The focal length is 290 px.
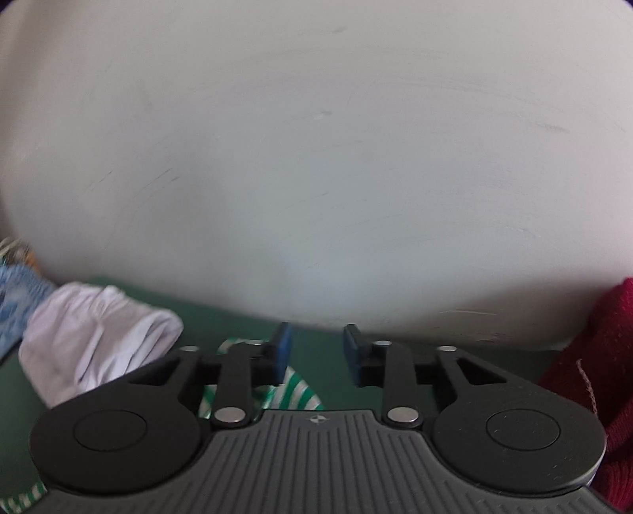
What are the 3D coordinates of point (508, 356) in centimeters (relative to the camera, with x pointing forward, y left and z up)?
(22.0, -17.3, -8.9)

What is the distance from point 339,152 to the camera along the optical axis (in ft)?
0.663

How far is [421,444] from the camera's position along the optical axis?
4.4 cm

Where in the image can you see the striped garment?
(292, 392)

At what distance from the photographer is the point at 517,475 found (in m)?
0.032

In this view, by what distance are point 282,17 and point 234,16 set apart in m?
0.039

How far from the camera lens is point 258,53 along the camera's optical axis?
17.2 centimetres

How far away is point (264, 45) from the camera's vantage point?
0.168 metres

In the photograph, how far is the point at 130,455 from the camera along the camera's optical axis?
36mm

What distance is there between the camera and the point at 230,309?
315 mm

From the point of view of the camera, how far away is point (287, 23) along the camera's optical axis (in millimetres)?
156

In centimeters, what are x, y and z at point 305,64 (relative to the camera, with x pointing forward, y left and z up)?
(17.2, 1.0, 13.5)

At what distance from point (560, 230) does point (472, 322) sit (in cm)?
12.0

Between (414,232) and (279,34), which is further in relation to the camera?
(414,232)

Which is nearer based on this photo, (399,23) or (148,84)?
(399,23)

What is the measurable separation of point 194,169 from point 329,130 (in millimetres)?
124

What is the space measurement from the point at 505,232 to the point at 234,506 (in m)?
0.242
